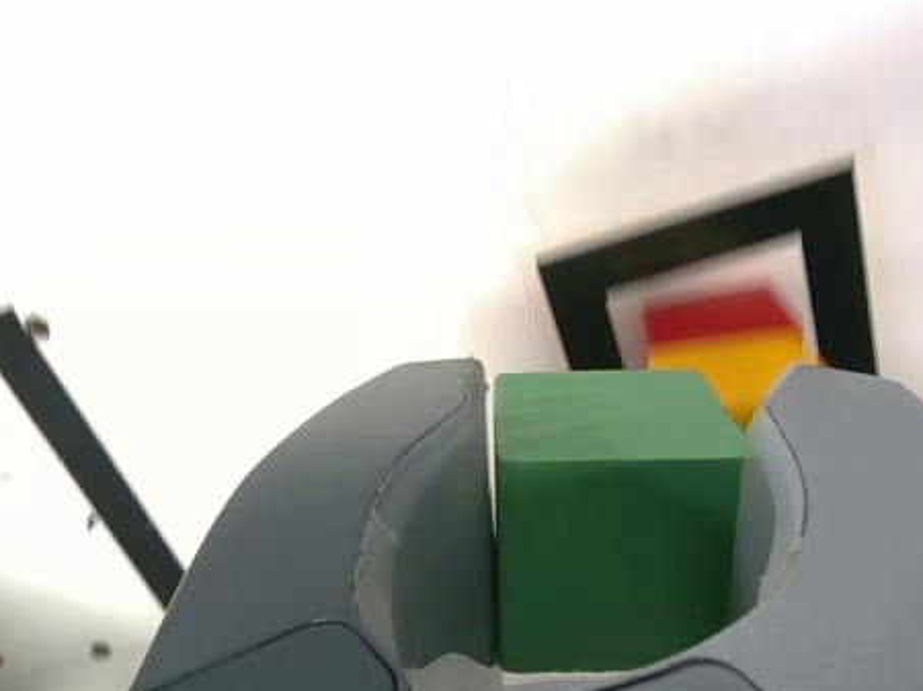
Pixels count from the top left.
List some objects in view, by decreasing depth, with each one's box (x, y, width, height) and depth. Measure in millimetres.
1. red block: [644, 285, 154, 62]; 240 mm
2. black square frame: [537, 166, 341, 207]; 239 mm

